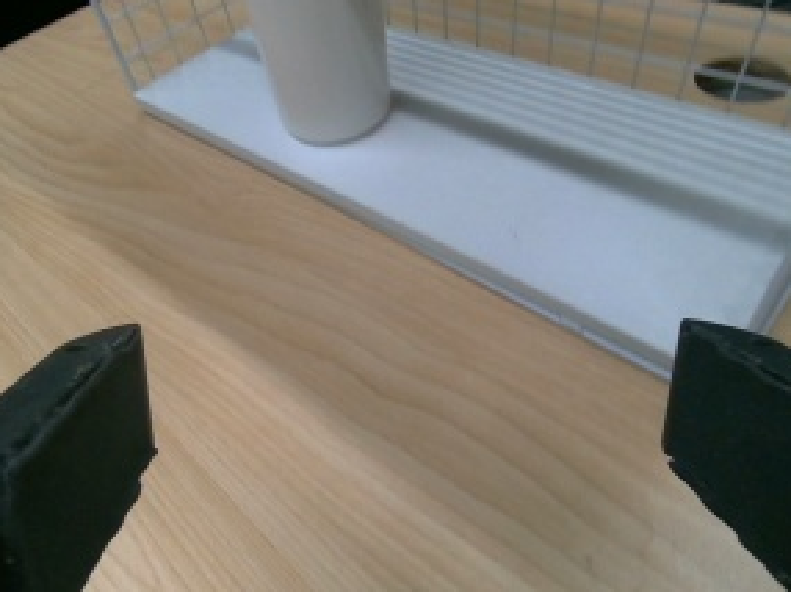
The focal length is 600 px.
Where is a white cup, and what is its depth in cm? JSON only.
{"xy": [316, 9], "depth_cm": 27.4}
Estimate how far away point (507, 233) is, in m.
0.27
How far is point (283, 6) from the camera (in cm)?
27.4
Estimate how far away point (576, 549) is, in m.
0.20
